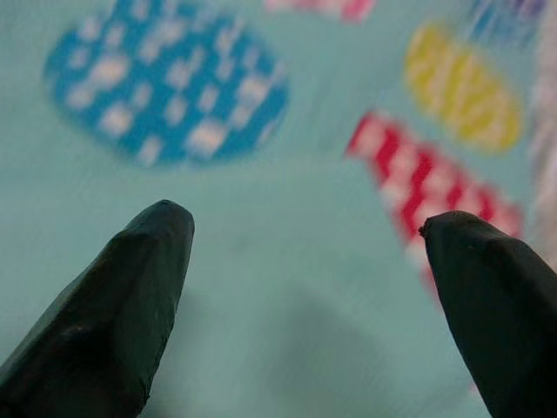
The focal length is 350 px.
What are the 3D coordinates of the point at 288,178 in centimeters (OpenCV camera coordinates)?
(0.5, -1.5, 19.5)

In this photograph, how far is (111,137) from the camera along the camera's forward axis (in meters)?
0.170

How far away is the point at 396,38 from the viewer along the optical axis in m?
0.318

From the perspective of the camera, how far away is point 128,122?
0.582 feet

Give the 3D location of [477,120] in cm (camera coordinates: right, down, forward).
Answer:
(17.2, -7.5, 30.7)

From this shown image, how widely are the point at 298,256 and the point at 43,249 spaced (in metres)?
0.106

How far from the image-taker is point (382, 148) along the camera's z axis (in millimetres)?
241

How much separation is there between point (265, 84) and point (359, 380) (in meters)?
0.176

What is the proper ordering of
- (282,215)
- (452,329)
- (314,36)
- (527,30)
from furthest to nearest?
(527,30) → (314,36) → (282,215) → (452,329)

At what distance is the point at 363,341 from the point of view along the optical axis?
0.162 m

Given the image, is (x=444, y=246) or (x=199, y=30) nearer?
(x=444, y=246)

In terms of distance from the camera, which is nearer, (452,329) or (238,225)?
(452,329)

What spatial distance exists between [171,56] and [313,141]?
99 millimetres

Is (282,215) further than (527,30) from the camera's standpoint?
No

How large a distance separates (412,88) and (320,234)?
17.7cm

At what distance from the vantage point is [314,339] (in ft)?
0.506

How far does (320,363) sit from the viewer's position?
0.150 metres

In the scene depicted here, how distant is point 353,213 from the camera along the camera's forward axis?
200mm

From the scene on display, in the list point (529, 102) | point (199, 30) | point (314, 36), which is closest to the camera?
point (199, 30)

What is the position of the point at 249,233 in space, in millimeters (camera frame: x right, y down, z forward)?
(-14, 13, 168)

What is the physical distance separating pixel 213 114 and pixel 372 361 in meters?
0.150

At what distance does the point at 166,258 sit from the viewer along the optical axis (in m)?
0.078

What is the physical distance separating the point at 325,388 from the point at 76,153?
0.149 m
